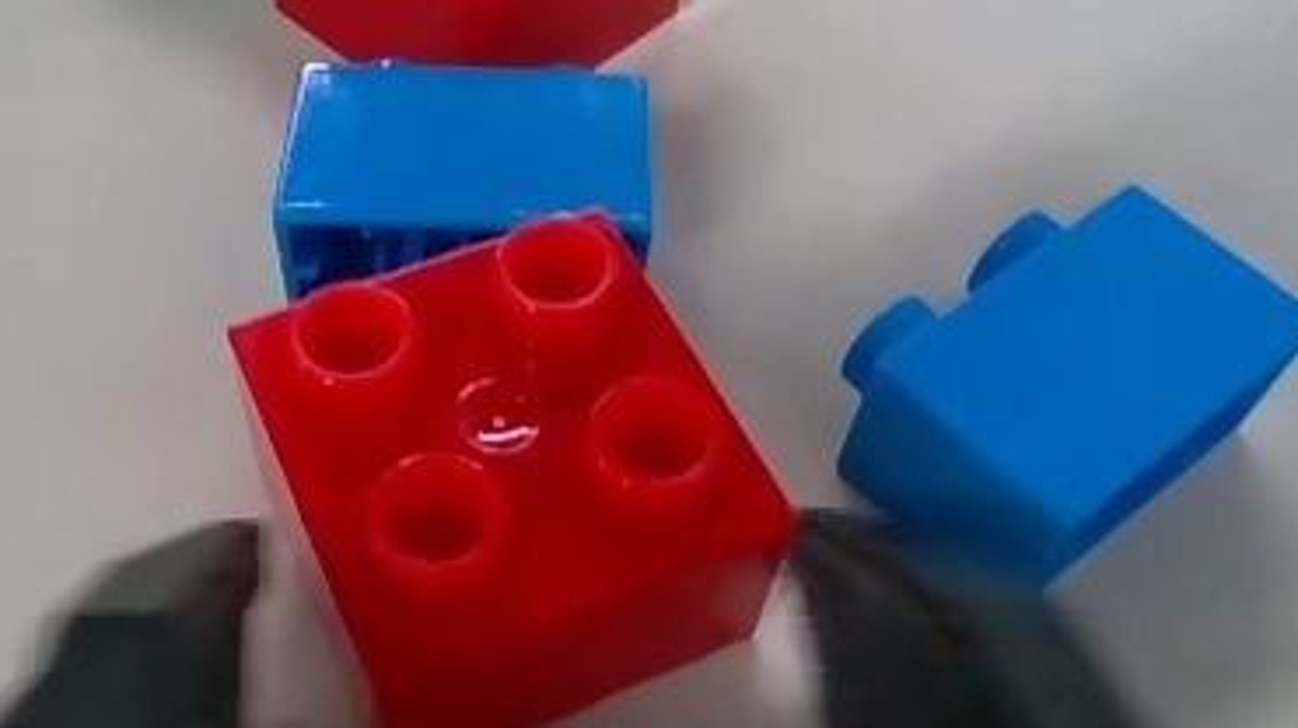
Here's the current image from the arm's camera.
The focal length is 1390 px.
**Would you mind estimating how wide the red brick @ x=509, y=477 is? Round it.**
My estimate is 3 cm.

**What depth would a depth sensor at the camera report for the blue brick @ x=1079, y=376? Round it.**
Depth: 10 cm.

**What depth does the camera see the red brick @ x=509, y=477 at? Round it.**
Close to 9 cm.

